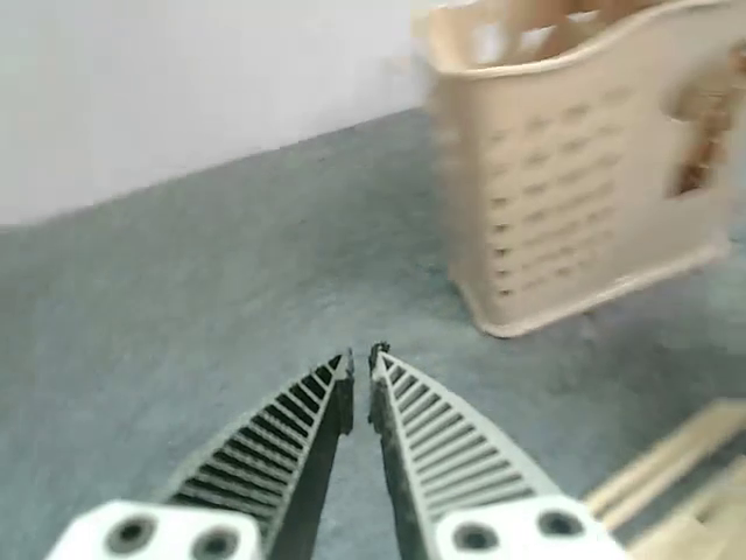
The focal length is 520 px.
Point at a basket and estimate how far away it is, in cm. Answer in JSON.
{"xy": [581, 140], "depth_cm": 20.7}
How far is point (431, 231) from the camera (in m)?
0.37
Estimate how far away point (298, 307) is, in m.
0.35
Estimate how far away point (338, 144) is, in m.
0.48
